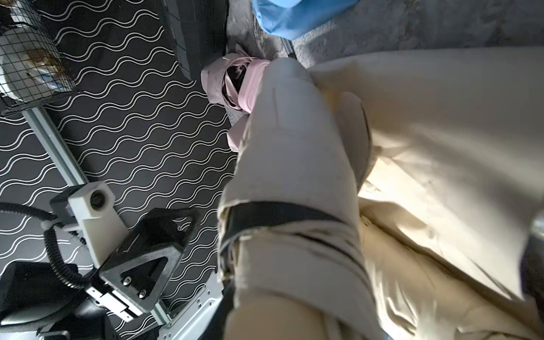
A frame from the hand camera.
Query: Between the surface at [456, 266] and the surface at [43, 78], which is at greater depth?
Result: the surface at [43, 78]
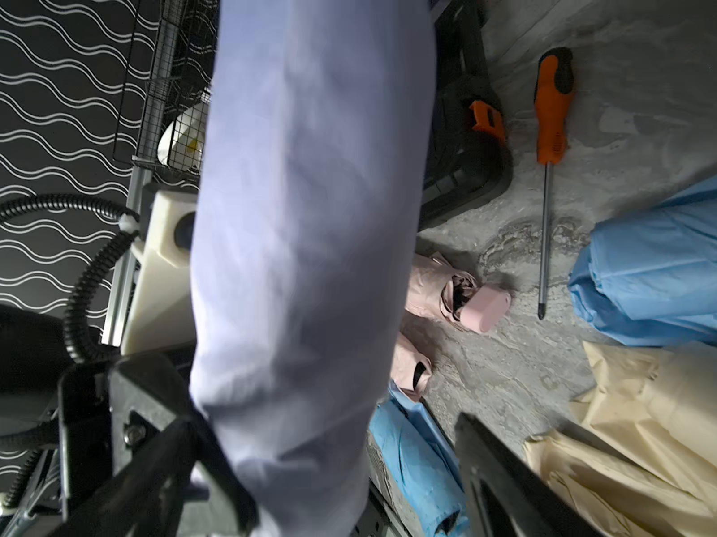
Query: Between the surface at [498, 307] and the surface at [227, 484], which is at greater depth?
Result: the surface at [498, 307]
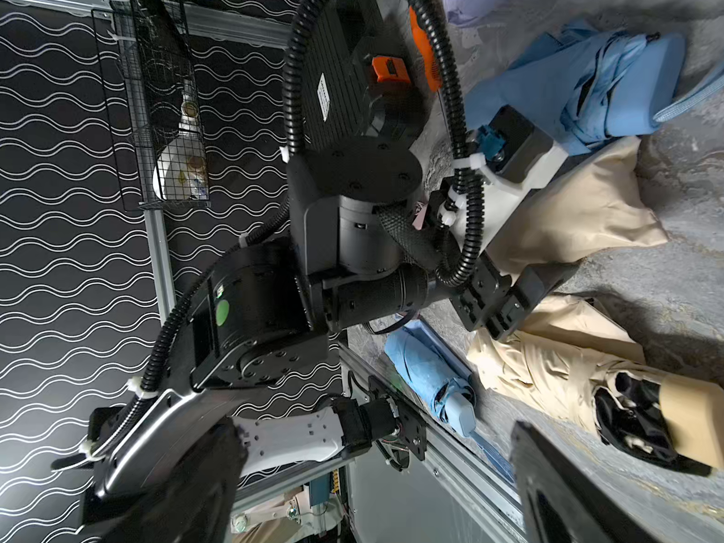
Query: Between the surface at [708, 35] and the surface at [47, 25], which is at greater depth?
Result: the surface at [47, 25]
